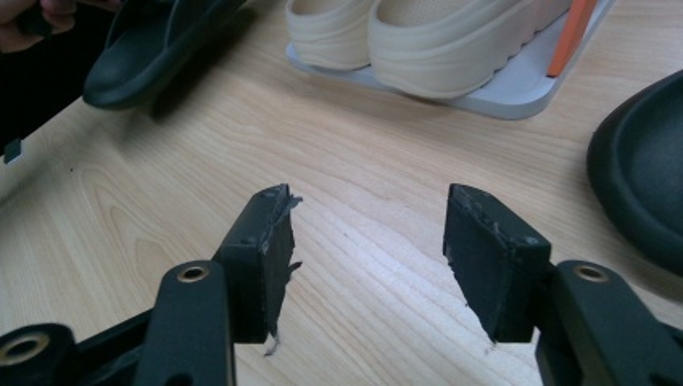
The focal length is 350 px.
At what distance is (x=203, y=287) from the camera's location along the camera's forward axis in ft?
0.214

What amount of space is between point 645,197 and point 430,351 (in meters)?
0.116

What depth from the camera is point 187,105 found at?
364 millimetres

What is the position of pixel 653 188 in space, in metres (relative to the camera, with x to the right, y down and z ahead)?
(0.137, -0.002, 0.152)

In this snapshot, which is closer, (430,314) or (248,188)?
(430,314)

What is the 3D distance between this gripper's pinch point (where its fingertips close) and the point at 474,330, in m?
0.091

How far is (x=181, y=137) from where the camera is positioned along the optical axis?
33.2cm

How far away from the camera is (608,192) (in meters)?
0.157

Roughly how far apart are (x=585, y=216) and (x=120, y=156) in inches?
15.21

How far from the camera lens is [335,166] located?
0.811 ft

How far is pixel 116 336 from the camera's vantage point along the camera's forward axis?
6.2 centimetres

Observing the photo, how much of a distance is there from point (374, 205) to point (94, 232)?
0.239 m

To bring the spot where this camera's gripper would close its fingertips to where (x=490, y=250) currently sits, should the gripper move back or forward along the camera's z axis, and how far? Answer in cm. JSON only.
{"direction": "back", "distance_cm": 3.4}

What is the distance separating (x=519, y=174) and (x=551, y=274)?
144 millimetres

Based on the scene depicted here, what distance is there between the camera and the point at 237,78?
0.364 meters

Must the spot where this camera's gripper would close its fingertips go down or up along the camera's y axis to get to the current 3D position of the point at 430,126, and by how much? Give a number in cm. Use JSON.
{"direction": "up", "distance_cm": 5.2}

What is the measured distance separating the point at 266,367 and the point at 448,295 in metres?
0.100

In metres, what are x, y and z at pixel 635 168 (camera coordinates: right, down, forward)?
(0.135, -0.011, 0.160)

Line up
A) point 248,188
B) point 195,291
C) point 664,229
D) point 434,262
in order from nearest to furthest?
point 195,291, point 664,229, point 434,262, point 248,188

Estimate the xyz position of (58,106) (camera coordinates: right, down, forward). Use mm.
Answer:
(-393, -120, 485)

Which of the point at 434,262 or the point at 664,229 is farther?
the point at 434,262

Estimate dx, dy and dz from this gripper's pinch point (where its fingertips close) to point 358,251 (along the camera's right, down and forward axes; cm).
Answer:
(0.1, 2.8, 9.0)

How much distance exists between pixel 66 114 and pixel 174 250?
342 millimetres

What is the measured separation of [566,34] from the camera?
8.05 inches

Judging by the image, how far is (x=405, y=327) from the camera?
0.559 ft

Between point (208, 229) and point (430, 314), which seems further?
point (208, 229)

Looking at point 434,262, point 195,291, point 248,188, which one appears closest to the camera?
point 195,291
